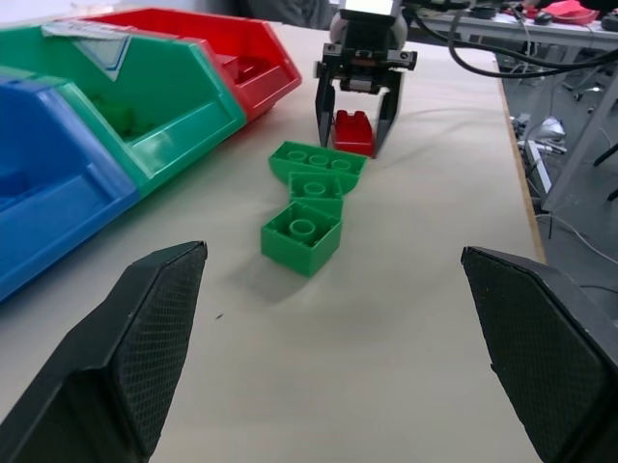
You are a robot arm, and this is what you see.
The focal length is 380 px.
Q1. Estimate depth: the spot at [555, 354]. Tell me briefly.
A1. 6.5 cm from the camera.

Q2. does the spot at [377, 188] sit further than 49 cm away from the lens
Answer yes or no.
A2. No.

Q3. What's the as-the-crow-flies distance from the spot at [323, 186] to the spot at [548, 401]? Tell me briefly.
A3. It comes to 17.7 cm.

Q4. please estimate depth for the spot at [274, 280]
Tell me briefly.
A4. About 19.6 cm.

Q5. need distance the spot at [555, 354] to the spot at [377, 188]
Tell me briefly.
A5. I get 21.3 cm.

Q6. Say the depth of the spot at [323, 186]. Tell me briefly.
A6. About 23.1 cm from the camera.

